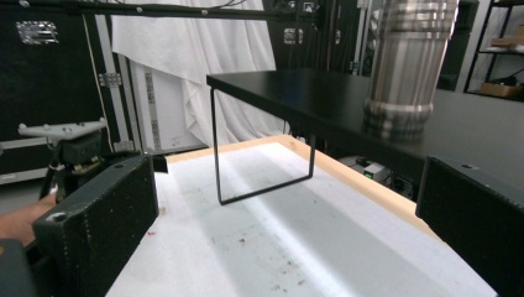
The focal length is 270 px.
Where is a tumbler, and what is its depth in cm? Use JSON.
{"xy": [408, 61], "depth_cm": 15.4}
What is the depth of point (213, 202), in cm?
47.5
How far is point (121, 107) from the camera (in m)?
1.74
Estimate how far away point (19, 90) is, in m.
1.50
